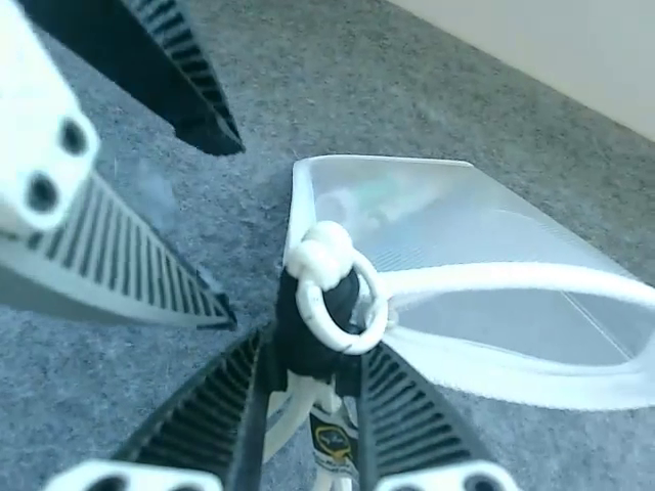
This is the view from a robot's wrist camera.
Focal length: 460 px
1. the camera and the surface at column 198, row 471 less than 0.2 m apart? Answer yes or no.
yes
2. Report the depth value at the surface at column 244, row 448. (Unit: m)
In this image, the depth of the surface at column 244, row 448 is roughly 0.084 m.
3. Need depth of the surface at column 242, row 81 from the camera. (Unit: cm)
Along the camera's viewing axis, the surface at column 242, row 81 is 37.1 cm out.
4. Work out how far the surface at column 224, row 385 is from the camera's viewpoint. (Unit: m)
The depth of the surface at column 224, row 385 is 0.098 m.
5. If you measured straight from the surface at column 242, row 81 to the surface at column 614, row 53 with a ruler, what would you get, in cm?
The 3D distance between the surface at column 242, row 81 and the surface at column 614, row 53 comes to 31.8 cm.
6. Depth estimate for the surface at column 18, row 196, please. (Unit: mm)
Measured from the camera, the surface at column 18, row 196 is 74 mm away.
